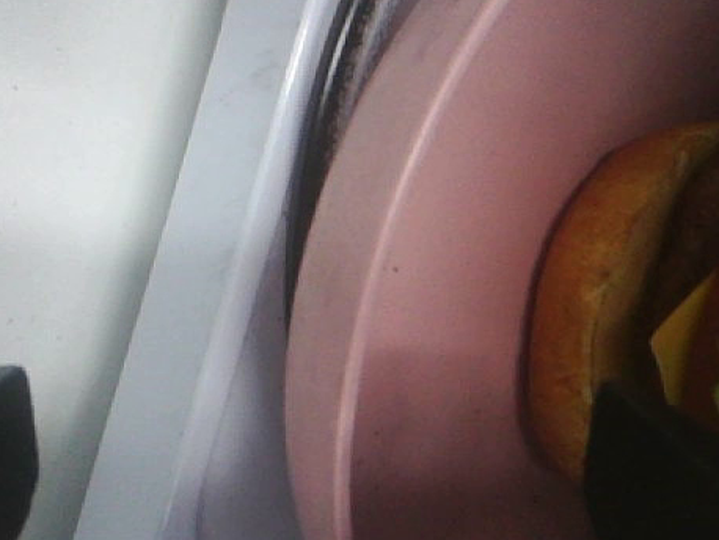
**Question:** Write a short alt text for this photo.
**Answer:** A close-up of part of a burger on a pink plate, with dark gripper fingers at the edges.

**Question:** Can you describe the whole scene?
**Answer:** A pink plate with a raised rim fills much of the right side, holding what looks like a burger with a browned bun and something yellow inside. To the left are a pale grey edge and a whitish surface. Two dark gripper fingers show near the bottom.

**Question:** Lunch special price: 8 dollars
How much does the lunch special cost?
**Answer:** 8 dollars

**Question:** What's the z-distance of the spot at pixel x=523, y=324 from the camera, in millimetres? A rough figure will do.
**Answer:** 212

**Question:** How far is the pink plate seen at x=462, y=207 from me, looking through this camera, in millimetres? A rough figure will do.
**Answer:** 186

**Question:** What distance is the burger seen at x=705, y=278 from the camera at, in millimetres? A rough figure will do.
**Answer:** 178

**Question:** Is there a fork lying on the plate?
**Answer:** No, no fork is visible.

